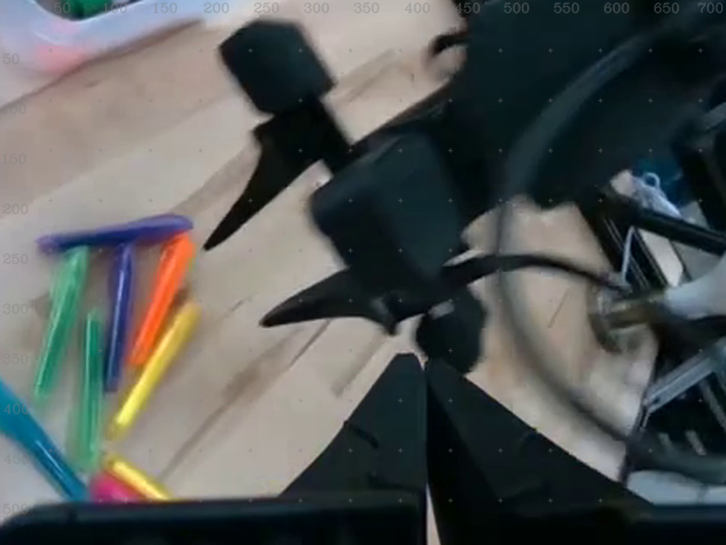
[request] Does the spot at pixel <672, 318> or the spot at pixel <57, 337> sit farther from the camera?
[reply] The spot at pixel <672, 318>
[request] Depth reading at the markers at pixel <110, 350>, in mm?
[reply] 322 mm
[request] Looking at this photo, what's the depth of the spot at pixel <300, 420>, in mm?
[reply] 389 mm
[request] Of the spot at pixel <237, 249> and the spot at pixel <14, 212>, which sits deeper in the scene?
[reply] The spot at pixel <237, 249>
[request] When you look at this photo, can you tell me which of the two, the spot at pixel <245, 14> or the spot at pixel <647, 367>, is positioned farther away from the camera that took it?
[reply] The spot at pixel <647, 367>
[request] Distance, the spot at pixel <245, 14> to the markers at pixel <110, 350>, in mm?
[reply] 279 mm
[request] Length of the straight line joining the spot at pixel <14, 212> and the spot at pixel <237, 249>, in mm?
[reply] 131 mm
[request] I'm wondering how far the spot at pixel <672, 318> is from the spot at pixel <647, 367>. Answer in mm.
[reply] 112 mm
